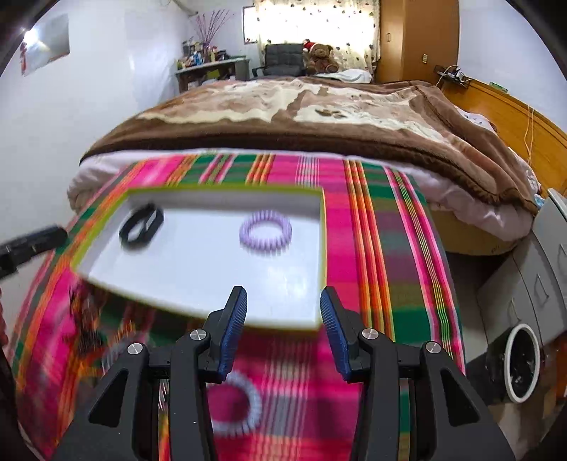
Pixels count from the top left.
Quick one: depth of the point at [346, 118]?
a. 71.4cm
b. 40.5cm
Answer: a.
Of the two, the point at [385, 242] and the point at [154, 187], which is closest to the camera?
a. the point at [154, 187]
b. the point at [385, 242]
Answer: b.
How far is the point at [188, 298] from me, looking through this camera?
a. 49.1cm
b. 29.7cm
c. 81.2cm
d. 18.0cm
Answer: d.
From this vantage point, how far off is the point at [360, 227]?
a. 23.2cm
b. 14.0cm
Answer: a.
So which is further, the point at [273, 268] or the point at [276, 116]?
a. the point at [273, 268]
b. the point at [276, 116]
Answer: b.
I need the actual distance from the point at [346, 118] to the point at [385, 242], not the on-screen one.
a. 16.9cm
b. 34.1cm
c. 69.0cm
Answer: c.
